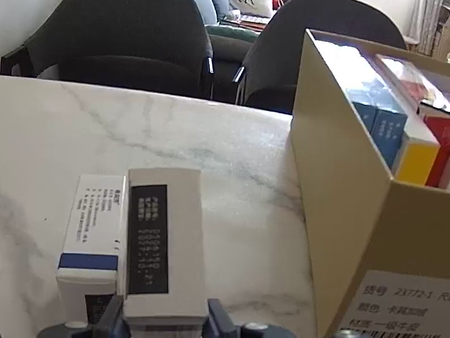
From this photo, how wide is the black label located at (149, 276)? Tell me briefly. Approximately 1.2 centimeters.
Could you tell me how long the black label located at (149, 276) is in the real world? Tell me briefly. Somewhere around 3.4 centimeters.
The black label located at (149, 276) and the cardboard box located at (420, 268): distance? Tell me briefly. Roughly 13.5 centimeters.
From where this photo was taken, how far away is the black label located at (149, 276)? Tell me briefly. Estimated at 12.0 centimeters.
